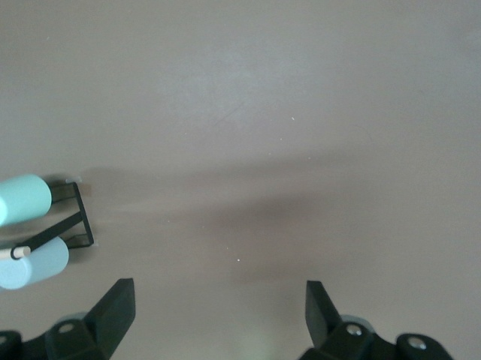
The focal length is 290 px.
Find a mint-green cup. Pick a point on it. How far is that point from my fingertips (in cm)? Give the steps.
Where the fingertips would meet: pixel (223, 286), depth: about 16.4 cm
Mint-green cup: pixel (24, 199), depth: about 43.0 cm
Forward = object depth - fingertip depth = 43.0 - 16.4 = 26.6 cm
Right of the fingertips: about -31.5 cm
Down from the fingertips: about -3.3 cm
Distance = sqrt(forward^2 + right^2 + down^2) = sqrt(26.6^2 + (-31.5)^2 + (-3.3)^2) = 41.4 cm
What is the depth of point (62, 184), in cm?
55.5
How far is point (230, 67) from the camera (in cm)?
51.2
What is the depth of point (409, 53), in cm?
50.7
